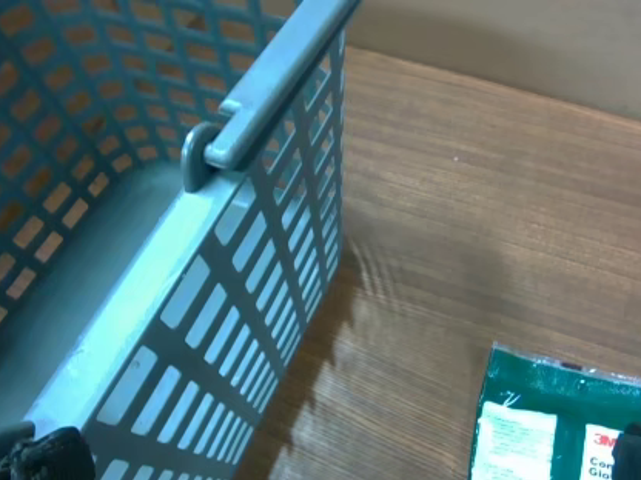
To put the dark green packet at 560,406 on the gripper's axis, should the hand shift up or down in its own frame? down
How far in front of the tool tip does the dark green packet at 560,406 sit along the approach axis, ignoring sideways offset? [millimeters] about 217 mm
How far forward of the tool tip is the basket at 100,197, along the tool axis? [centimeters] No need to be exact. about 37 cm
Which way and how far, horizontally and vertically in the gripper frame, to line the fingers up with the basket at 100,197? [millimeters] left 233 mm; down 62 mm
